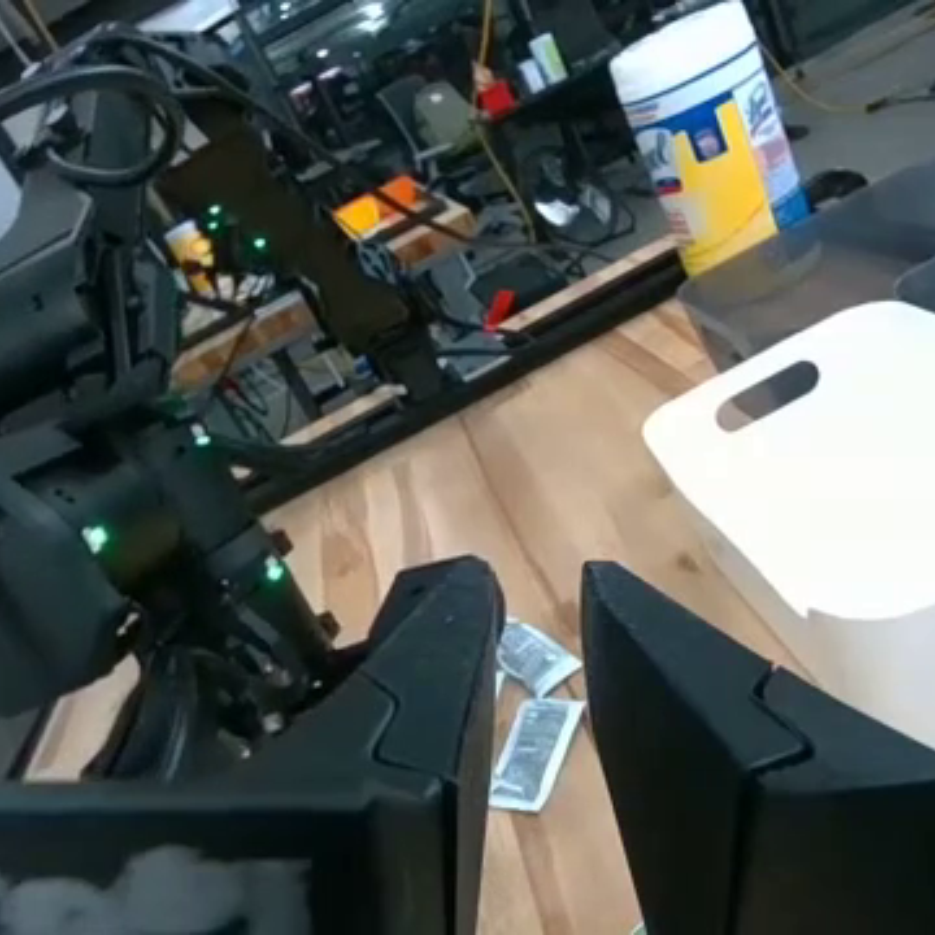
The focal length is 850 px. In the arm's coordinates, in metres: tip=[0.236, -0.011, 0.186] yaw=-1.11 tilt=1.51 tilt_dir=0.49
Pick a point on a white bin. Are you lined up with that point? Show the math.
White bin: at (925, 505)
Spot straight below the gripper: below the picture
Error right in the picture ≈ 0.120 m
Error up in the picture ≈ 0.256 m
Picture right, in the arm's axes = (cos(yaw), sin(yaw)) = (cos(-1.11), sin(-1.11)) = (0.445, -0.896)
Picture up, in the arm's axes = (-sin(yaw), cos(yaw)) = (0.896, 0.445)
Move = error right × picture right + error up × picture up = 0.120 × (0.445, -0.896) + 0.256 × (0.896, 0.445) = (0.283, 0.006) m
New position = tip + move = (0.236, -0.011) + (0.283, 0.006) = (0.519, -0.005) m
Length of the move = √(0.283² + 0.006²) = 0.283 m
Lined up (within 0.02 m)? 0.283 ≥ 0.02, so no
